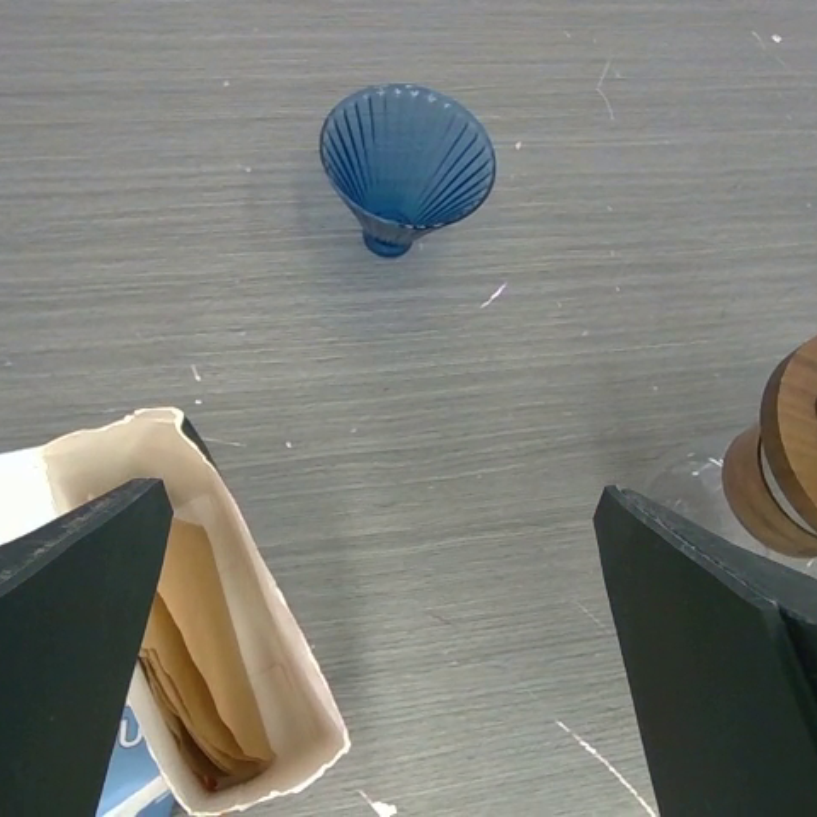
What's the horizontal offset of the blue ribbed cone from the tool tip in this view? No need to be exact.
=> 13 mm right
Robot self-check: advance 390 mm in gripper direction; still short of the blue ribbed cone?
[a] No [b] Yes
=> a
